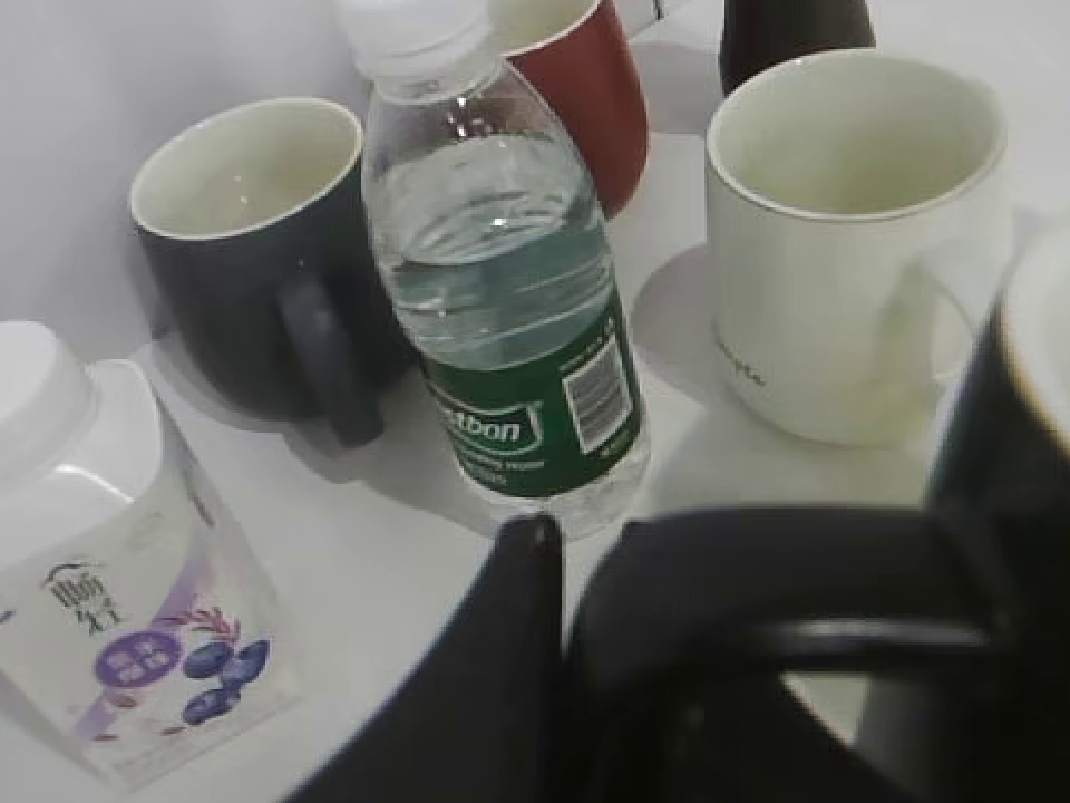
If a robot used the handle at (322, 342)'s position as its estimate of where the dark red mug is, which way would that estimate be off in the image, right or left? left
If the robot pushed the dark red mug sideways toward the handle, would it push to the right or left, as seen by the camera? left
